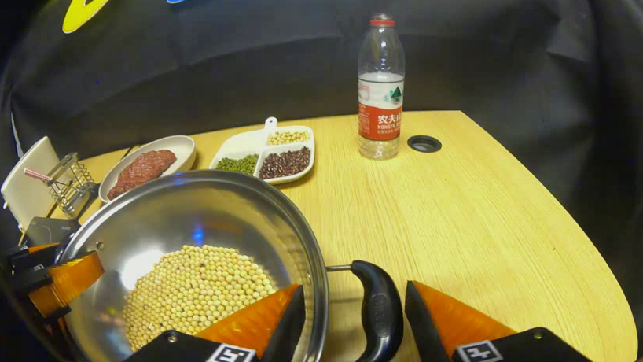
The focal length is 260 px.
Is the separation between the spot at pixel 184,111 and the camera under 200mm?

no

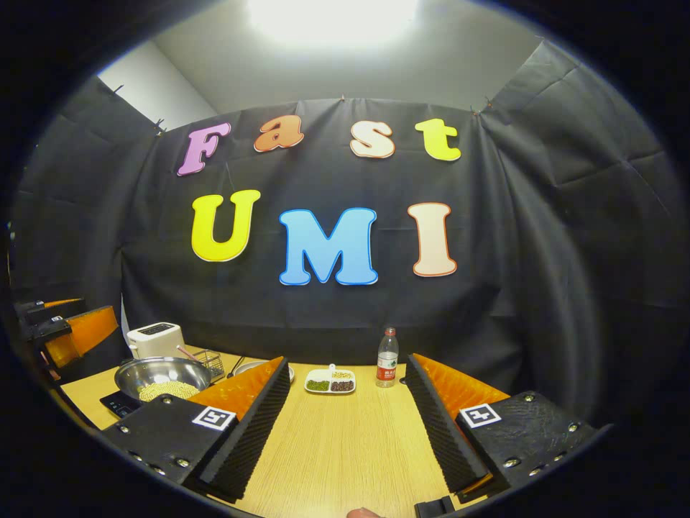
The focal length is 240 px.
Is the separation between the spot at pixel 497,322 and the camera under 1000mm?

yes

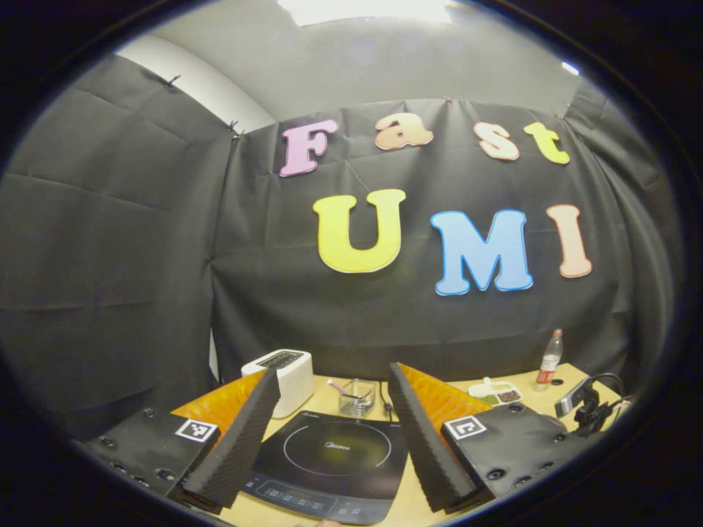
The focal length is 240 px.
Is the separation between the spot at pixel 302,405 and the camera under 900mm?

yes

